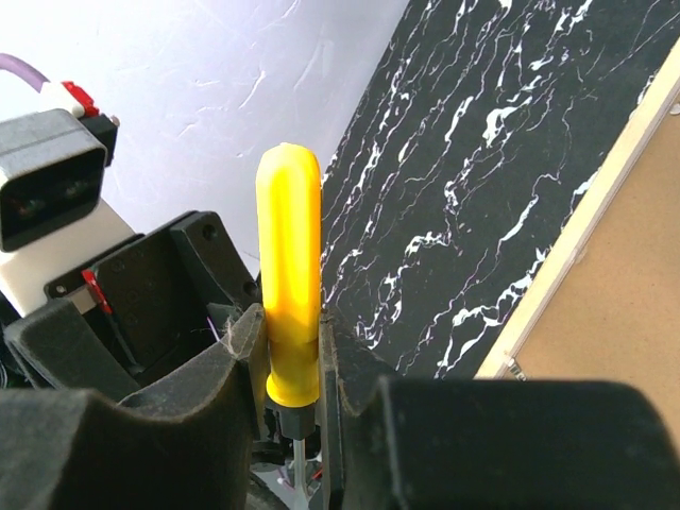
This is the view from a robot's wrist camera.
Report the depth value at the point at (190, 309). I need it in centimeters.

The camera is 21.1 cm from the point at (190, 309).

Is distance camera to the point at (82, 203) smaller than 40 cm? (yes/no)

Yes.

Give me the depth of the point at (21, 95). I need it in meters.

0.519 m, roughly.

